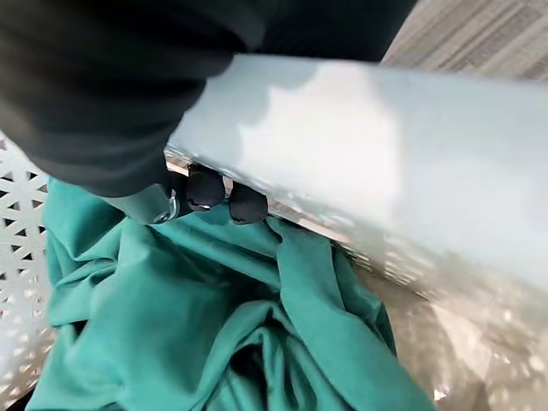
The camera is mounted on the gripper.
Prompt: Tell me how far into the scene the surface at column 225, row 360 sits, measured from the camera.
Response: 105 mm

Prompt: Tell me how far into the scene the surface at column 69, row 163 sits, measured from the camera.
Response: 60 mm

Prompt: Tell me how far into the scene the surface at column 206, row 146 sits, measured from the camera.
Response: 74 mm

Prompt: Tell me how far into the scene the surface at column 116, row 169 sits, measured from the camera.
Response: 66 mm

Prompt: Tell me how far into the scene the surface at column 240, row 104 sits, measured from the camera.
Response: 59 mm

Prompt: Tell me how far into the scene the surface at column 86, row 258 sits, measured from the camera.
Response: 137 mm

